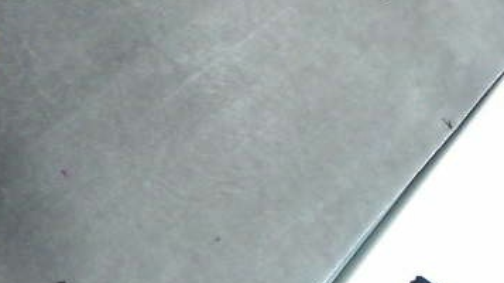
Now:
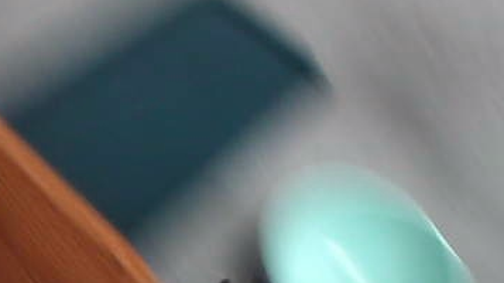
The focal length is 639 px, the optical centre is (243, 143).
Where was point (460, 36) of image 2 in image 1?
out of view
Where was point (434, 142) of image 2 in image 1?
out of view
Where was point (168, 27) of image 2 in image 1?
out of view
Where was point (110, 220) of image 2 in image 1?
out of view
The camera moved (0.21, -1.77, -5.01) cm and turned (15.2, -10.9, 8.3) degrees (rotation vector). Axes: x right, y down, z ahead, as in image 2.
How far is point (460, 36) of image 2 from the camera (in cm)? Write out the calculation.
Same point in image 1: out of view, so can't triangulate
Depth by eye ≈ 61.9 cm
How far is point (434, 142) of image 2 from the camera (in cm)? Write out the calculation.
Same point in image 1: out of view, so can't triangulate
Depth by eye ≈ 52.9 cm
